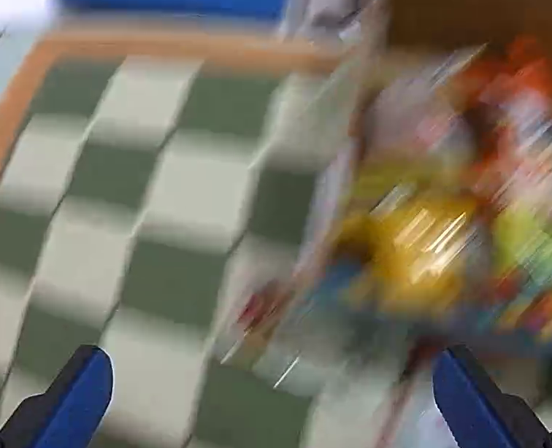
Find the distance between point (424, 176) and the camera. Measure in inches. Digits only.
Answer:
11
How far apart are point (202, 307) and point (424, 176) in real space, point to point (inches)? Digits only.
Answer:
7
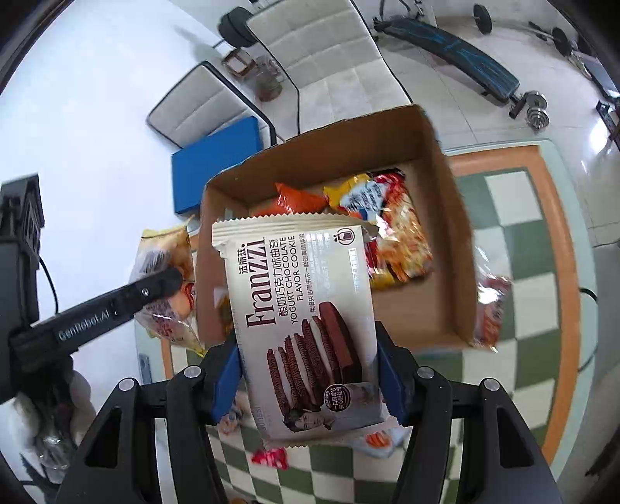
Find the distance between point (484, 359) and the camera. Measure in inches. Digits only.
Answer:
9
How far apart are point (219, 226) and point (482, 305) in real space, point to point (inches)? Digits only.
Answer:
11
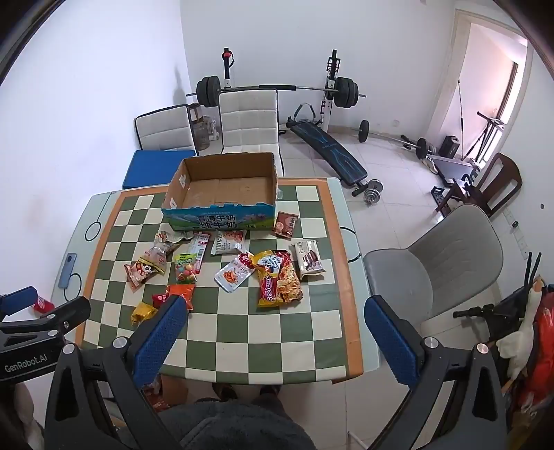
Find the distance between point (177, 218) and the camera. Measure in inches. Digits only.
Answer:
23
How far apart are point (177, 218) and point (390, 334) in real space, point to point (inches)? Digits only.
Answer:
24
